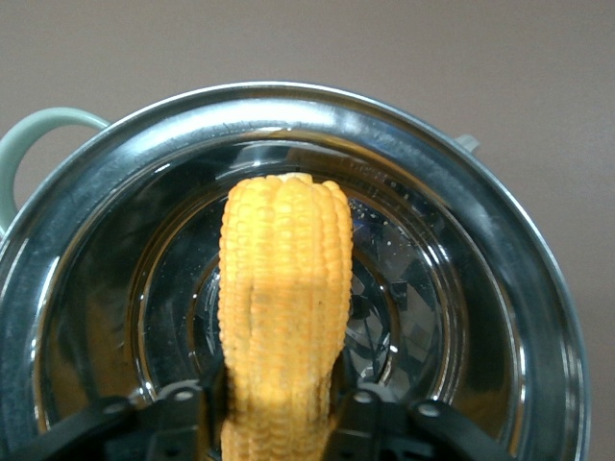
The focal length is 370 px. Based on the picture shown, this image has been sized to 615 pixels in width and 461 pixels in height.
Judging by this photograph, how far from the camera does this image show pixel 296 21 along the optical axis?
0.913ft

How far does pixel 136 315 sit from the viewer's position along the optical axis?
0.203 m

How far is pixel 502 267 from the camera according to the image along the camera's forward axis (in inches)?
5.57

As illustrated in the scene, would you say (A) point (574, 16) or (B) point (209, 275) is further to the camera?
(A) point (574, 16)

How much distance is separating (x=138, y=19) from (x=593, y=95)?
343 mm

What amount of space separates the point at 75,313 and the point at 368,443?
0.479ft

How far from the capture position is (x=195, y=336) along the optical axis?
0.226m

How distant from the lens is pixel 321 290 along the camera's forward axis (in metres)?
0.126

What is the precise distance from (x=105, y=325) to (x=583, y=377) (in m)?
0.207

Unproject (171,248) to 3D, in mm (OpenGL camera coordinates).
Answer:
(-76, -9, -203)

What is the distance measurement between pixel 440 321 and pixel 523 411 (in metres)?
0.058

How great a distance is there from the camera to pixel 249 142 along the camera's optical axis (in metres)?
0.157

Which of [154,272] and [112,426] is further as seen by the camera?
[154,272]

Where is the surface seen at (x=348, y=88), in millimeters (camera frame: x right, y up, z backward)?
(28, 106, -275)

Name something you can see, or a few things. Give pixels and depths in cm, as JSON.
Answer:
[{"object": "cob", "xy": [282, 307], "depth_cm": 12.4}]

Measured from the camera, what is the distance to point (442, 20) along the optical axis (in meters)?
0.270

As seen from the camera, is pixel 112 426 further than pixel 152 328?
No

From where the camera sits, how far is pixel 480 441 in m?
0.096
